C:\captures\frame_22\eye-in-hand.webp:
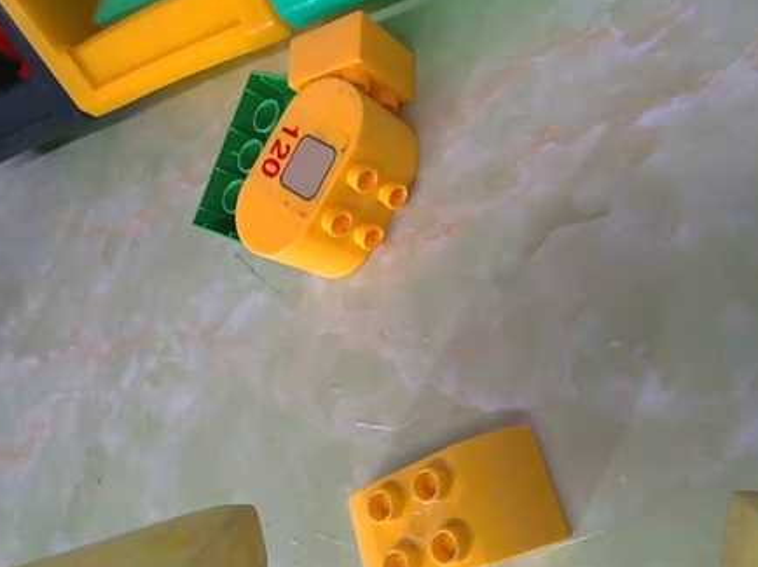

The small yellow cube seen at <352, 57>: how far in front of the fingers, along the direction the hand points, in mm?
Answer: It's 159 mm.
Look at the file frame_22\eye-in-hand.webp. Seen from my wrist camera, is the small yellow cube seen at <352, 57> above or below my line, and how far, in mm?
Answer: Just 42 mm up.
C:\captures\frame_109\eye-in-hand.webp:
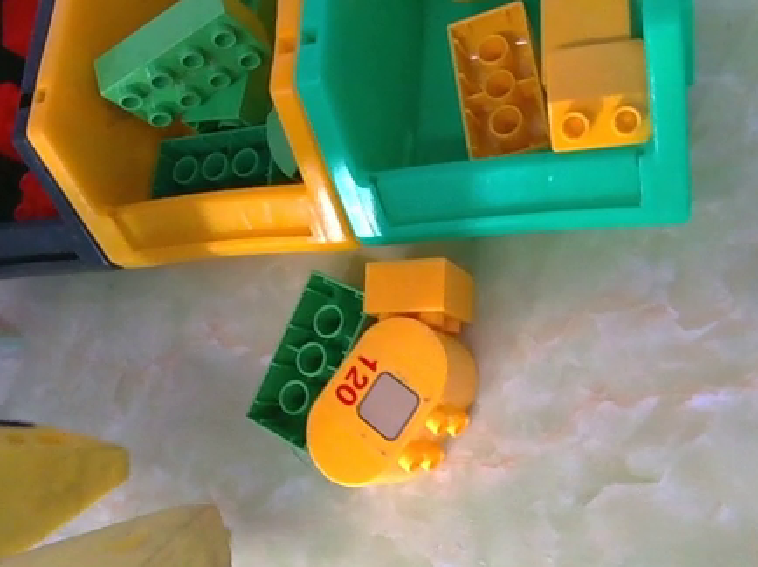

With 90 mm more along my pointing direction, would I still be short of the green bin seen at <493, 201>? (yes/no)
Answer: yes
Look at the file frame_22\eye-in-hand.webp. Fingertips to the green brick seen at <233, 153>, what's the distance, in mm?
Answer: Around 209 mm, I'd say.
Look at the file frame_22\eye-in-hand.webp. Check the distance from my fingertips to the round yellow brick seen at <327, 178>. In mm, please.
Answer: I estimate 144 mm.
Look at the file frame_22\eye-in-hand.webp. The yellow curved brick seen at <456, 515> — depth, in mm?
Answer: 176 mm from the camera.
